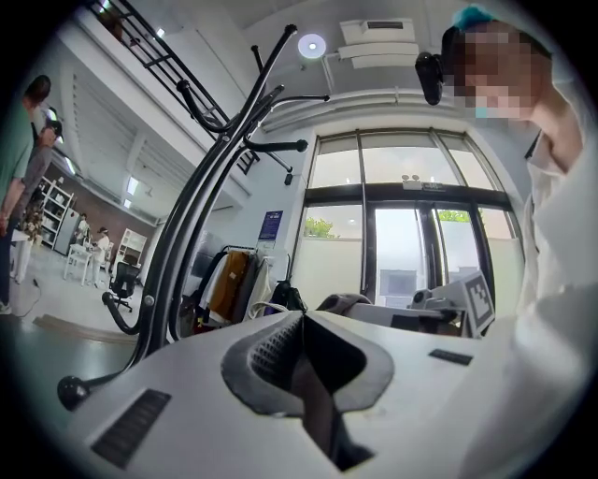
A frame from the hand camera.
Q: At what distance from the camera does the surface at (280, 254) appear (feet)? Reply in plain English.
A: The surface at (280, 254) is at a depth of 4.8 ft.
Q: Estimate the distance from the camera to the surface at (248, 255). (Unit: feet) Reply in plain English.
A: The surface at (248, 255) is at a depth of 4.9 ft.
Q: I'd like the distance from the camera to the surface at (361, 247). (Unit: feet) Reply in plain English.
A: The camera sees the surface at (361, 247) at a depth of 5.4 ft.
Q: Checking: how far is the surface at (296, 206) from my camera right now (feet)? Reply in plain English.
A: The distance between the lens and the surface at (296, 206) is 6.5 ft.
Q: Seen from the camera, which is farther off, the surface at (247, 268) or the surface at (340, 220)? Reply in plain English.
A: Of the pair the surface at (247, 268) and the surface at (340, 220), the one farther out is the surface at (340, 220).
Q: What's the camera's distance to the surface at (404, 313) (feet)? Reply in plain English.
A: The surface at (404, 313) is at a depth of 0.3 ft.
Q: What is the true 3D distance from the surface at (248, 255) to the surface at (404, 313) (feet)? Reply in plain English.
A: The 3D distance between the surface at (248, 255) and the surface at (404, 313) comes to 5.1 ft.
